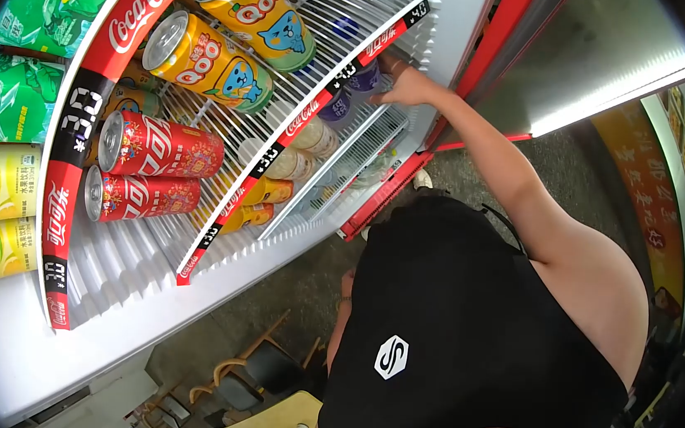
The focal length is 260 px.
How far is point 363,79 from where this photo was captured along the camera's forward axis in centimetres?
36.8

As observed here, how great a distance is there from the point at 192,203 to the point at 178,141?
0.10 meters

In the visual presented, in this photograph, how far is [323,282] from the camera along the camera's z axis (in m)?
1.62

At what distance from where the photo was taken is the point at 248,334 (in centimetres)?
178.6

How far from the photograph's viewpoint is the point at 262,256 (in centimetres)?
54.0

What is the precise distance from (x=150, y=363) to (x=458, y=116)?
3.78 m

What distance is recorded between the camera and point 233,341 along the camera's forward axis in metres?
1.82

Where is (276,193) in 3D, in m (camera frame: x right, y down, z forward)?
(-0.119, -0.038, 0.448)

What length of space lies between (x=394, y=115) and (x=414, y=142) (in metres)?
0.31

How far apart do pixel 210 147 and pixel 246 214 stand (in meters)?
0.20

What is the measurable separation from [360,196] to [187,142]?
38.51 inches

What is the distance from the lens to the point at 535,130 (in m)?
0.93

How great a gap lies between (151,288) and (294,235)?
1.680 ft

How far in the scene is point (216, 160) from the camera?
0.26 metres

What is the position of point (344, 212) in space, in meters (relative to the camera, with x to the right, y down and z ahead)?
(0.011, -0.009, 1.174)

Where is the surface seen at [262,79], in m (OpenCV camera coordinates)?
(-0.082, -0.140, 0.228)

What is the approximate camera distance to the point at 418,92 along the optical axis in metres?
0.38

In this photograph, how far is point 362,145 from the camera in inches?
35.50
